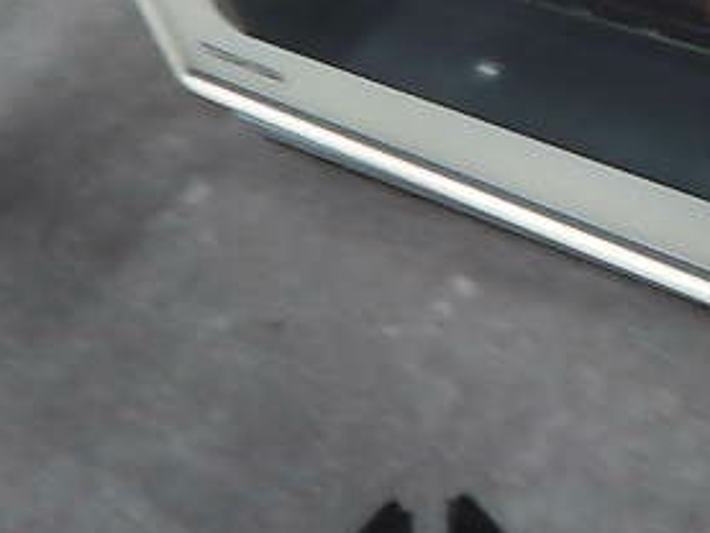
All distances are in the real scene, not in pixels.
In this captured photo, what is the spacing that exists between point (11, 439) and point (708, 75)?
0.267 meters

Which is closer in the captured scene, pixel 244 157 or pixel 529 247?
pixel 529 247

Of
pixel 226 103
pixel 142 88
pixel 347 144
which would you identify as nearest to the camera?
pixel 347 144

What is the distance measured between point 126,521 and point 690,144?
0.707 ft

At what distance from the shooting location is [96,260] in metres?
0.455

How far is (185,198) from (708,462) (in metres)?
0.229

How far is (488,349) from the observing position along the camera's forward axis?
384mm

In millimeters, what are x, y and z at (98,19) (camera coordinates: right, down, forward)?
(-120, -117, 553)

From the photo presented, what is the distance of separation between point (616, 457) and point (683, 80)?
0.130m

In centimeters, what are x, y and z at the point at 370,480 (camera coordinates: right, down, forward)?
(0.5, 6.7, 36.4)

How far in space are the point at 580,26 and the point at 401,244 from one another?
111mm

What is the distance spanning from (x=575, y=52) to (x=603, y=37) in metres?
0.012

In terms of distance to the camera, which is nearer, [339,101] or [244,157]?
[339,101]

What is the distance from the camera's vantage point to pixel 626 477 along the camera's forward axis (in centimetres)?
34.2

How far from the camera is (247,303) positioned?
16.60 inches

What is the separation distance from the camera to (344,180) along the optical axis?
1.473ft

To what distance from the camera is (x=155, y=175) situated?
47.6cm

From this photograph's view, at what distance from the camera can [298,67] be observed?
0.409m

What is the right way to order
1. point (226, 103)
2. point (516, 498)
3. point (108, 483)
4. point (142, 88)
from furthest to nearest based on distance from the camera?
point (142, 88) > point (226, 103) > point (108, 483) > point (516, 498)

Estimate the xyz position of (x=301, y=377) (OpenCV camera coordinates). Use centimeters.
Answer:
(-1.8, 3.8, 39.5)

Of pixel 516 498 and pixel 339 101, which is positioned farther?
pixel 339 101

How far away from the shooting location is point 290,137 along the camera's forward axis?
45.8cm

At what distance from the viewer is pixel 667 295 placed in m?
0.380
